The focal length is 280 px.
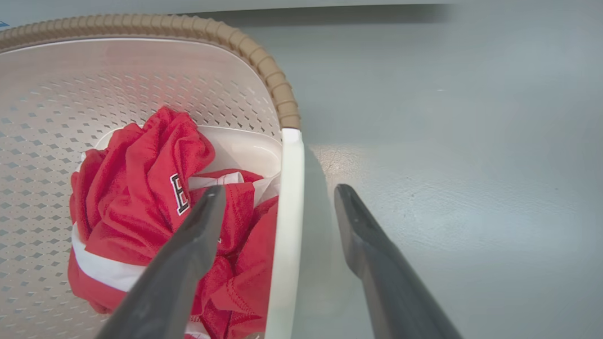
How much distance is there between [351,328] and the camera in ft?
0.795

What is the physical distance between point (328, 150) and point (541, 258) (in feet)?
0.651

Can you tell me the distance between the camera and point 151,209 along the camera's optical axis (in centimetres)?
17.3

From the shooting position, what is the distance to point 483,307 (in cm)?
23.1

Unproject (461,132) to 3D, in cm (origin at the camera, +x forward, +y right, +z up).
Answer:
(24.9, 14.3, 3.3)

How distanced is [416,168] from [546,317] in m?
0.157

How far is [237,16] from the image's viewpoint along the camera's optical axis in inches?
11.24

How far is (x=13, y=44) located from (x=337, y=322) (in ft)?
1.032

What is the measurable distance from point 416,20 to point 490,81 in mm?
88

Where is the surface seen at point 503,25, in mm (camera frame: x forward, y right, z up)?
(254, 187, 134)

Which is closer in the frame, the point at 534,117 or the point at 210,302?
the point at 210,302

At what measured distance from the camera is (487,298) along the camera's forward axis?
232 mm

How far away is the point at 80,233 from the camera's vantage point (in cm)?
18.4

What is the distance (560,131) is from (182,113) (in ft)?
1.044

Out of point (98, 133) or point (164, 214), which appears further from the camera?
point (98, 133)

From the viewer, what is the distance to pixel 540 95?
24.3 cm

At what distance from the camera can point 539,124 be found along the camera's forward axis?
0.791ft

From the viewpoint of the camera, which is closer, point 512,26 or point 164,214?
point 164,214

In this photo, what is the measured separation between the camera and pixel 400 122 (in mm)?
258

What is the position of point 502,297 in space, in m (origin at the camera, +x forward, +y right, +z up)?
(0.230, 0.166, -0.106)

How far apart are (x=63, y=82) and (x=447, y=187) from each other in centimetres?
32.0
